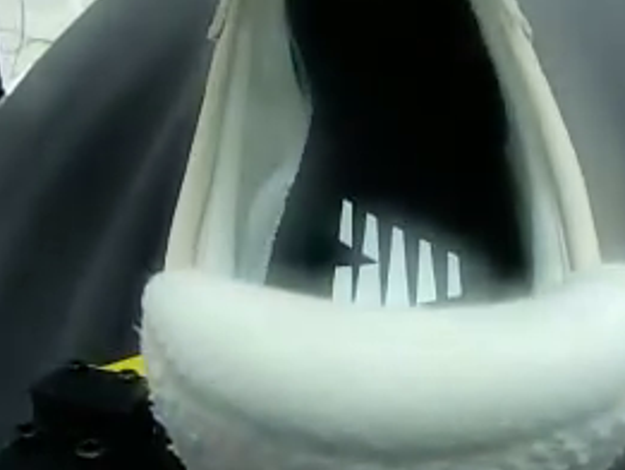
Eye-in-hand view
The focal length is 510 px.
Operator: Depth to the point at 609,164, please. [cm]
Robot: 18.4 cm
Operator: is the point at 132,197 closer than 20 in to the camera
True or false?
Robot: true
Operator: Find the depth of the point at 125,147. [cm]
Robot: 20.6 cm
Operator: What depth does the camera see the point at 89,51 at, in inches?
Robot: 10.0 in
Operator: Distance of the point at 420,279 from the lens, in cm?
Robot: 11.6 cm
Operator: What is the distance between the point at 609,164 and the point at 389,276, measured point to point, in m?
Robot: 0.131 m
